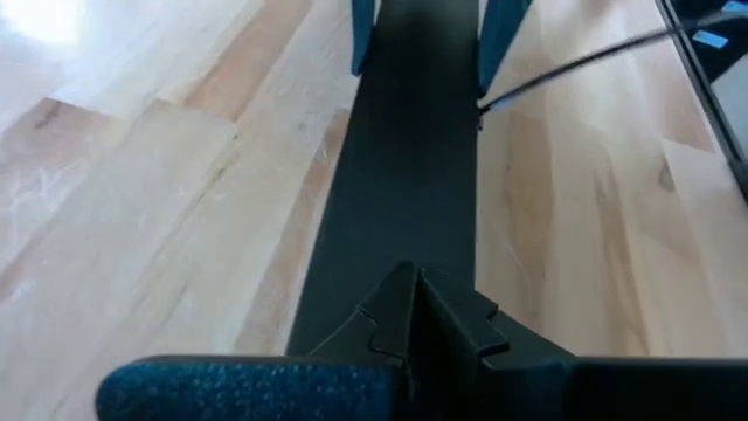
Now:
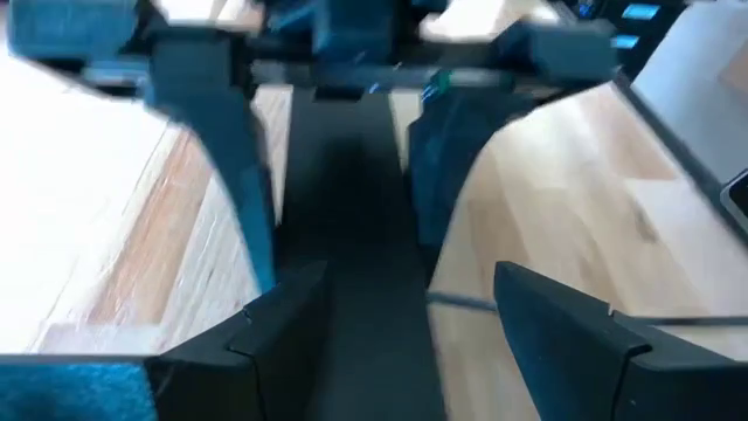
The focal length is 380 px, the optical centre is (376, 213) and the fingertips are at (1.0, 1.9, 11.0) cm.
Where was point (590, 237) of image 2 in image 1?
[612, 173]
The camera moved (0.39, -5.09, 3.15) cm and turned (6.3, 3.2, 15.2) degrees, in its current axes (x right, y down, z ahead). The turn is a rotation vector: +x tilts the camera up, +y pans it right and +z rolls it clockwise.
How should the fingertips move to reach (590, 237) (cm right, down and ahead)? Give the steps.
Match in image 1: (612, 173)
Lens distortion: small
With the camera's turn undone = (612, 173) rotated by (-6.3, -3.2, -15.2) degrees = (568, 160)
Disparity in y = 160 - 237 = -77 px
Pixels from centre = 160 - 213 = -53 px
Depth = (focal length × move down - pixels from centre × move ahead) / disparity = (380 × (-5.09) - (-53) × 3.15) / (-77) = (-1934.2 - (-166.95)) / (-77) = -1767.25 / (-77) = 23.0 cm
Right of the camera = (x - centre x) × depth / focal length = (590 - 376) × 23.0 / 380 = 13.0 cm
Down from the camera = (y - centre y) × depth / focal length = (237 - 213) × 23.0 / 380 = 1.5 cm
From the fingertips = (right, down, depth) - fingertips = (13.0, 1.5, 23.0) - (1.0, 1.9, 11.0) = (12.0, -0.4, 12.0) cm
Would closing now pinch that exact spot? no
